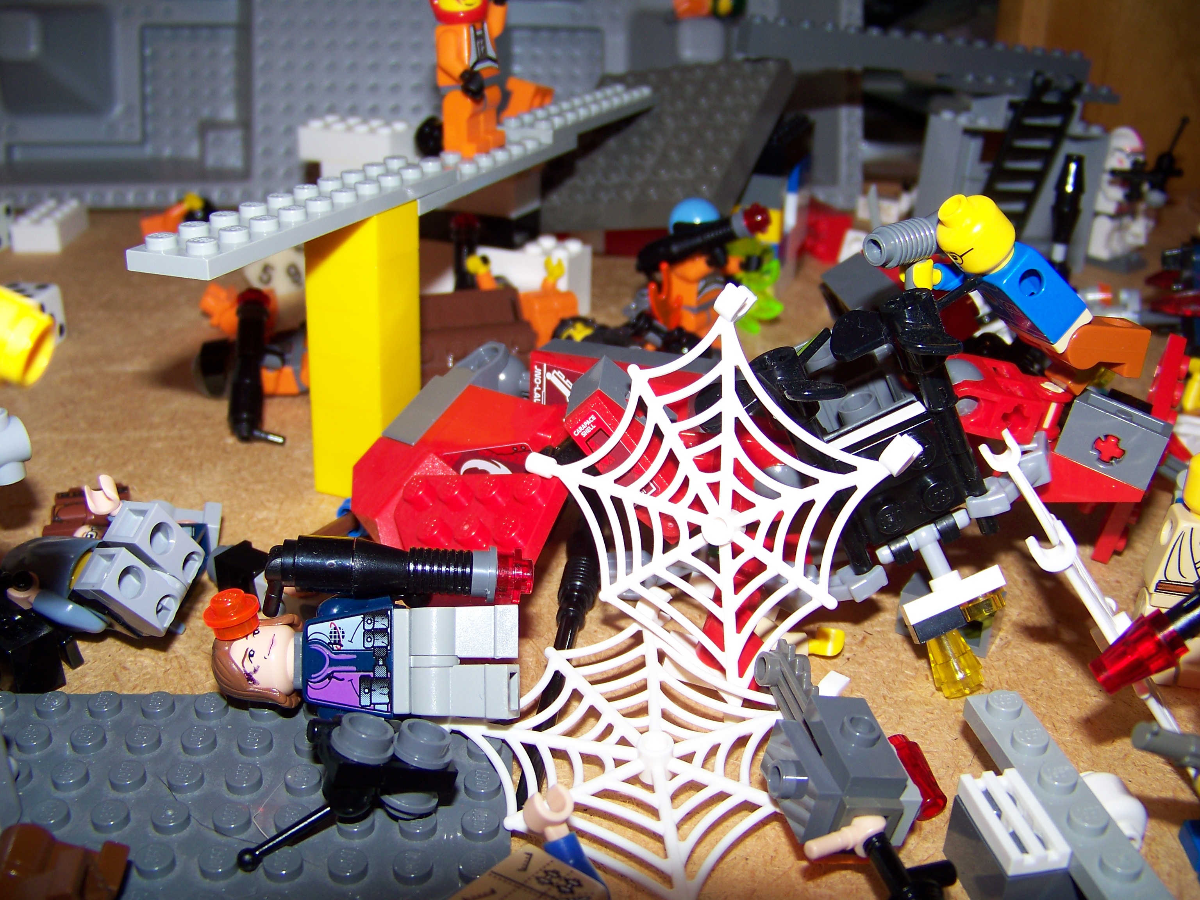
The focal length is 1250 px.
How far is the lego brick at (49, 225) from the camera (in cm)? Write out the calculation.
Edge pixels: (10, 226), (88, 226)
Physical span ~ 2.6 cm
Span in the image = 88 - 10 = 78 px
Depth = focal length * physical span / span in the image = 1250 * 2.6 / 78 = 41.7 cm
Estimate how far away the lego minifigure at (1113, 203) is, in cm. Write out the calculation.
Edge pixels: (1130, 126), (1108, 265)
Physical span ~ 4.5 cm
Span in the image = sqrt((1130 - 1108)**2 + (265 - 126)**2) = 141 px
Depth = focal length * physical span / span in the image = 1250 * 4.5 / 141 = 39.9 cm
